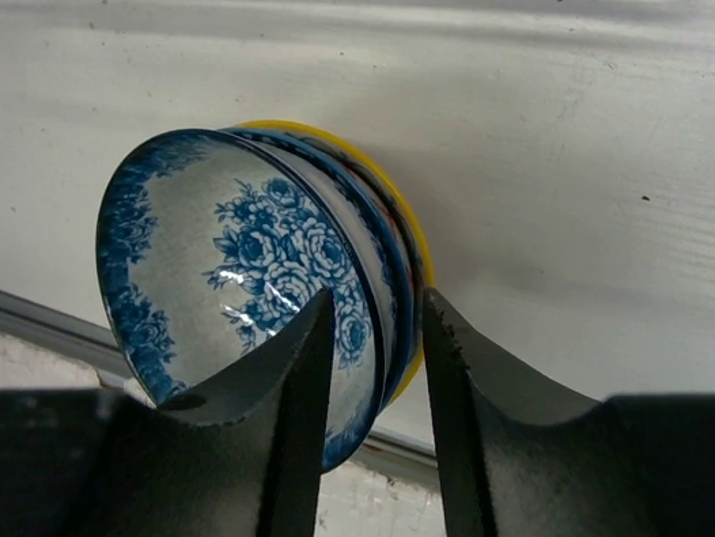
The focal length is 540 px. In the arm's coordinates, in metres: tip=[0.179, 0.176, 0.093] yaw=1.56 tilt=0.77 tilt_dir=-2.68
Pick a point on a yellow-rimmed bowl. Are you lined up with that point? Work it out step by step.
Yellow-rimmed bowl: at (329, 143)
Going straight down, the gripper lands at: (379, 290)
Error right in the image ≈ -0.028 m
Error up in the image ≈ 0.039 m
Image right, in the arm's axes = (cos(yaw), sin(yaw)) = (cos(1.56), sin(1.56)) = (0.011, 1.000)
Image up, in the arm's axes = (-sin(yaw), cos(yaw)) = (-1.000, 0.011)
Move = error right × image right + error up × image up = -0.028 × (0.011, 1.000) + 0.039 × (-1.000, 0.011) = (-0.039, -0.028) m
Target = tip + move = (0.179, 0.176) + (-0.039, -0.028) = (0.140, 0.148) m
Length of the move = √((-0.039)² + (-0.028)²) = 0.048 m
Lined up (within 0.02 m)? 0.048 ≥ 0.02, so no
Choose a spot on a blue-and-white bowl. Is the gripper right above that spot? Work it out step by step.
Blue-and-white bowl: at (354, 203)
Going straight down, the gripper lands at: (379, 290)
Error right in the image ≈ -0.010 m
Error up in the image ≈ 0.023 m
Image right, in the arm's axes = (cos(yaw), sin(yaw)) = (cos(1.56), sin(1.56)) = (0.011, 1.000)
Image up, in the arm's axes = (-sin(yaw), cos(yaw)) = (-1.000, 0.011)
Move = error right × image right + error up × image up = -0.010 × (0.011, 1.000) + 0.023 × (-1.000, 0.011) = (-0.023, -0.010) m
Target = tip + move = (0.179, 0.176) + (-0.023, -0.010) = (0.156, 0.166) m
Length of the move = √((-0.023)² + (-0.010)²) = 0.025 m
Lined up (within 0.02 m)? 0.025 ≥ 0.02, so no
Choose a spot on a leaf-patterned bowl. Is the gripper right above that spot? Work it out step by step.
Leaf-patterned bowl: at (218, 241)
Going straight down, the gripper lands at: (379, 290)
Error right in the image ≈ -0.085 m
Error up in the image ≈ -0.001 m
Image right, in the arm's axes = (cos(yaw), sin(yaw)) = (cos(1.56), sin(1.56)) = (0.011, 1.000)
Image up, in the arm's axes = (-sin(yaw), cos(yaw)) = (-1.000, 0.011)
Move = error right × image right + error up × image up = -0.085 × (0.011, 1.000) + (-0.001) × (-1.000, 0.011) = (0.000, -0.085) m
Target = tip + move = (0.179, 0.176) + (0.000, -0.085) = (0.179, 0.091) m
Length of the move = √(0.000² + (-0.085)²) = 0.085 m
Lined up (within 0.02 m)? 0.085 ≥ 0.02, so no
